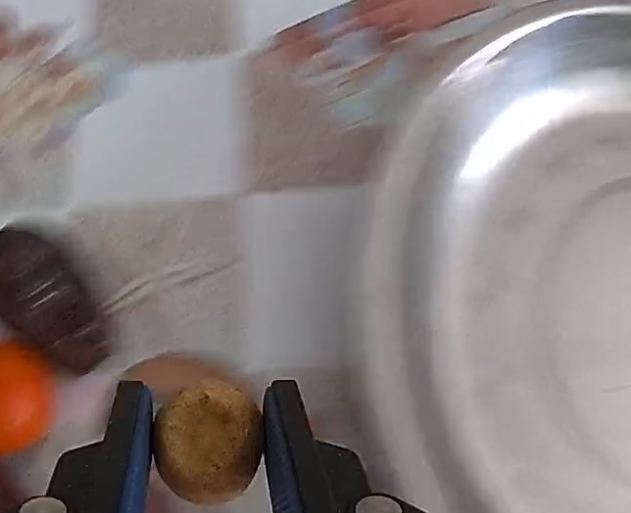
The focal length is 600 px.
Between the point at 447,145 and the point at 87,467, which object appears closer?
the point at 87,467

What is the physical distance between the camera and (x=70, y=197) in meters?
0.20

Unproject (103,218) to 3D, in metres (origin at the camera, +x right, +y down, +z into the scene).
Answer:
(-0.074, -0.013, 0.202)

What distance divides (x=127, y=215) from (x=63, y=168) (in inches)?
1.39

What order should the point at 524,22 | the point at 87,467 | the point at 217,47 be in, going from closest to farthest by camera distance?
the point at 87,467
the point at 524,22
the point at 217,47

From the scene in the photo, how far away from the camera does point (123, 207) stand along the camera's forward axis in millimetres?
203

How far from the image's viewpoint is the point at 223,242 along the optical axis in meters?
0.20

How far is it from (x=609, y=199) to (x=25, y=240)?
197 mm

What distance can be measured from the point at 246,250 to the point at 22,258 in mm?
72

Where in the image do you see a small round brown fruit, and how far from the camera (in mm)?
(209, 440), 105 mm

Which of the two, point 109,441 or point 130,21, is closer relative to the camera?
point 109,441

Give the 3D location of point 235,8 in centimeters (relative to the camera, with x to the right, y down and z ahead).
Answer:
(-3.0, -10.0, 22.7)

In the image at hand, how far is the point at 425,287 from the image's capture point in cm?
17.7

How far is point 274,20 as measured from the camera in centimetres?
22.5

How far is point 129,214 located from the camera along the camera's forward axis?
202 mm

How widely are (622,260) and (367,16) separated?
5.17 inches

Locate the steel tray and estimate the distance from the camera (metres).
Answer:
(410,200), 0.169 metres

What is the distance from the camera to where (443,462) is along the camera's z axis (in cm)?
15.5

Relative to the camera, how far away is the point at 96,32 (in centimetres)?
22.9
